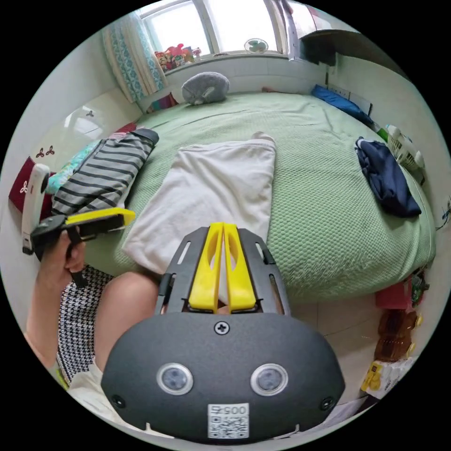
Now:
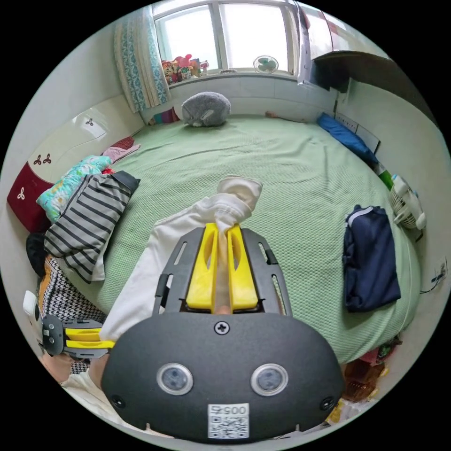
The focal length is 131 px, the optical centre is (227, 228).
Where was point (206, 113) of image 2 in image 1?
[208, 90]
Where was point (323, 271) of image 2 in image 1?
[351, 176]
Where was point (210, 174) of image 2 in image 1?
[228, 125]
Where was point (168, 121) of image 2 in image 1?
[167, 107]
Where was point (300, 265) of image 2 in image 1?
[331, 170]
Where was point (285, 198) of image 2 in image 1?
[301, 132]
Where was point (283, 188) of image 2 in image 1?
[296, 127]
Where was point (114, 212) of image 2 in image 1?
[137, 158]
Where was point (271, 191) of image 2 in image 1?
[288, 129]
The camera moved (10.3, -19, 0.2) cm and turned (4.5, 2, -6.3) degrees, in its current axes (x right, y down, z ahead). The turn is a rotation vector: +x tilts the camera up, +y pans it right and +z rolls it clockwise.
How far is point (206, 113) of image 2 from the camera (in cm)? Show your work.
Same point in image 1: (208, 90)
Lens distortion: too large to triangulate
Depth: about 84.4 cm
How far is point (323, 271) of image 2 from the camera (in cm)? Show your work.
Same point in image 1: (351, 176)
Lens distortion: too large to triangulate
Depth: about 26.2 cm
